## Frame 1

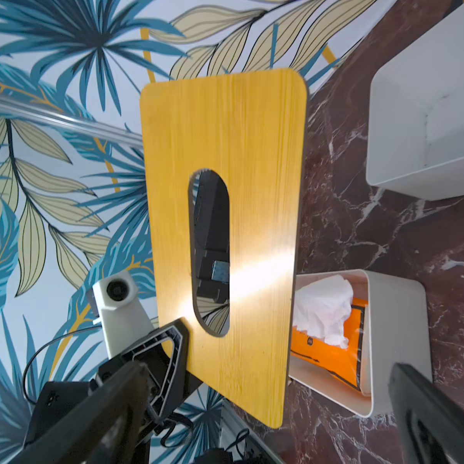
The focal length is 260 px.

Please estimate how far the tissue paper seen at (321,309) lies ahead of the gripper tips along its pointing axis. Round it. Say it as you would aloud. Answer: Nineteen centimetres
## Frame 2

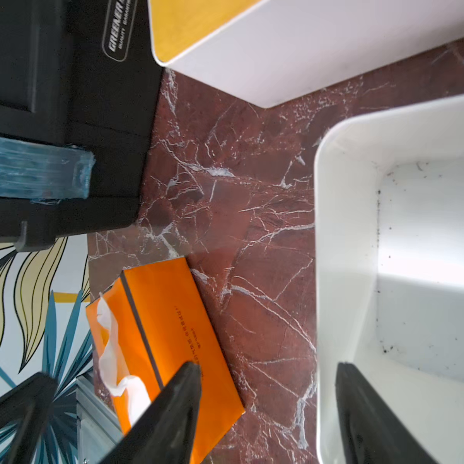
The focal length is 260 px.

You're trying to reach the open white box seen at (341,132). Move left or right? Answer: Right
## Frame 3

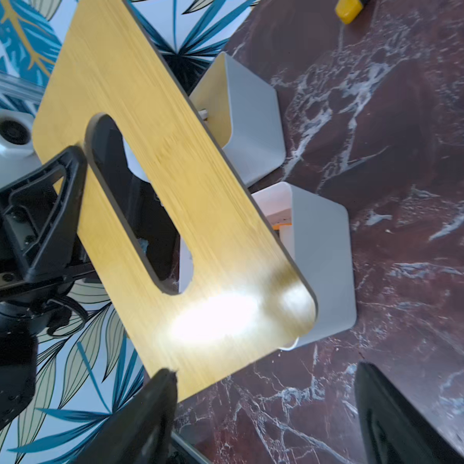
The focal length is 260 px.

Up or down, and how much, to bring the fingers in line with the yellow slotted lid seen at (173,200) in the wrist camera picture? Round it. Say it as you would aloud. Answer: Up: four centimetres
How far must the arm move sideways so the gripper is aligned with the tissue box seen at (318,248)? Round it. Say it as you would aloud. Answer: Right: five centimetres
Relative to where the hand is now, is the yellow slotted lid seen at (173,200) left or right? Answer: Left
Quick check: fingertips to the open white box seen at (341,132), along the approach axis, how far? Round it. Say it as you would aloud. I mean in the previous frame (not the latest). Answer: Four centimetres
